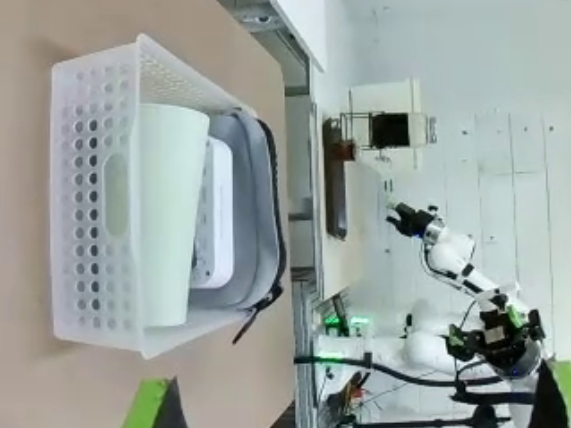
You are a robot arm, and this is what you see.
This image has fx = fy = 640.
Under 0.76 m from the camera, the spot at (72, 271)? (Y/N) Y.
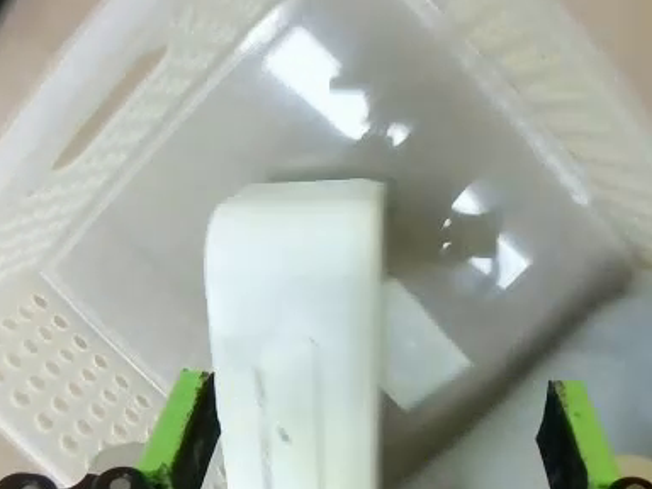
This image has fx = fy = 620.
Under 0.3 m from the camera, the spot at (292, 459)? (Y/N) Y.
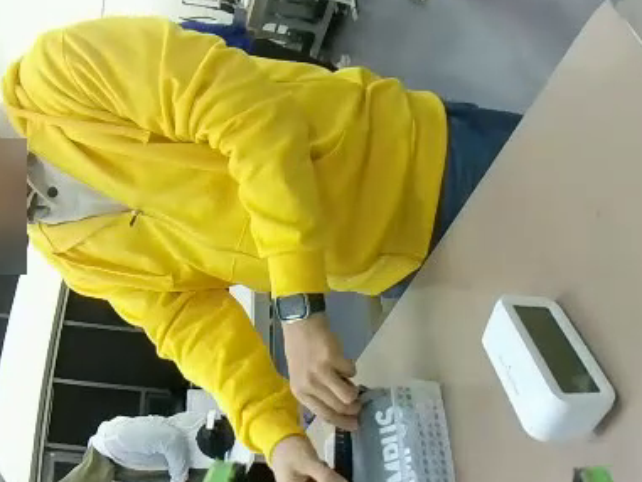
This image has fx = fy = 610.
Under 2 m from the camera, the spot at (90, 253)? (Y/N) Y.
